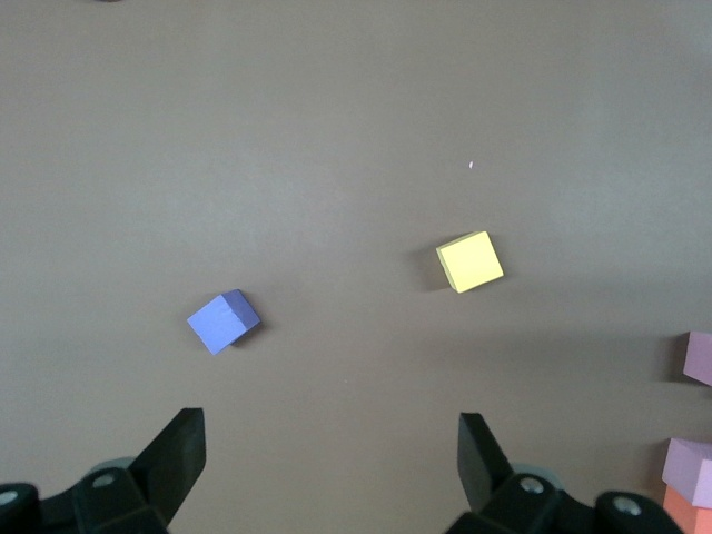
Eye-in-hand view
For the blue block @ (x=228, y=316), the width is 7.8 cm.
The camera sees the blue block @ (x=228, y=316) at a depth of 56.2 cm.
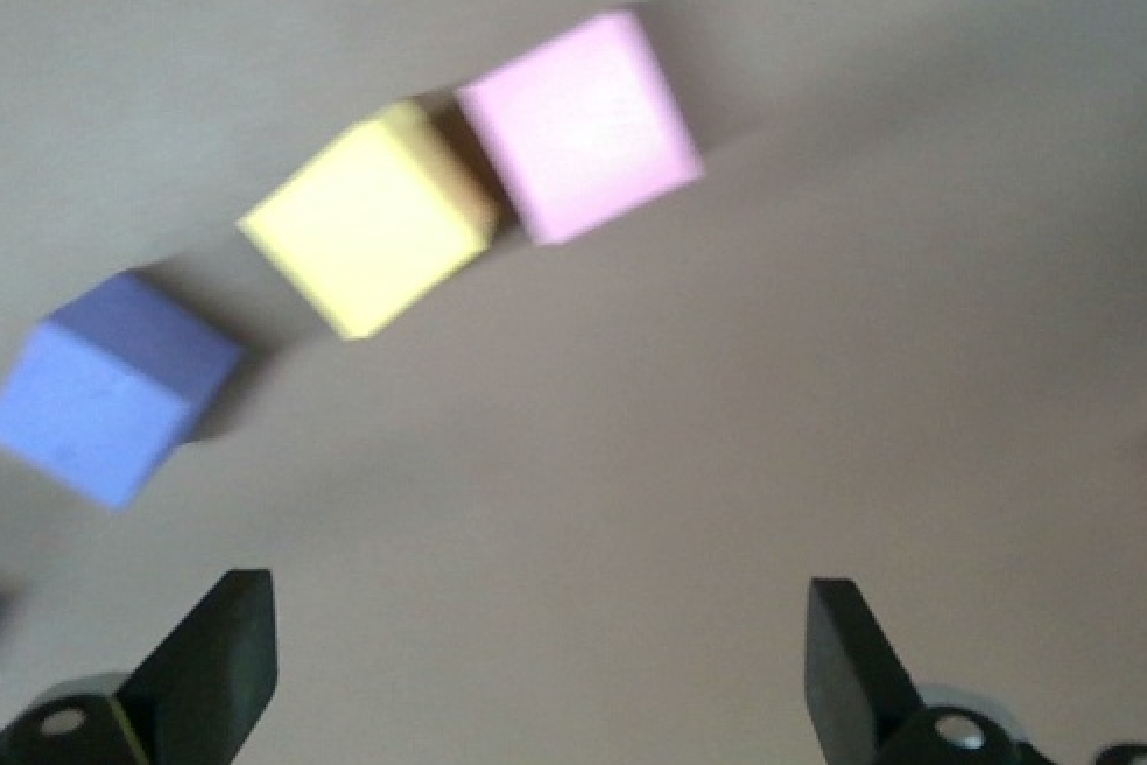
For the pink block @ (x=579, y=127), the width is 6.6 cm.
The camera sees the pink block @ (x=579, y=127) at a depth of 31.6 cm.
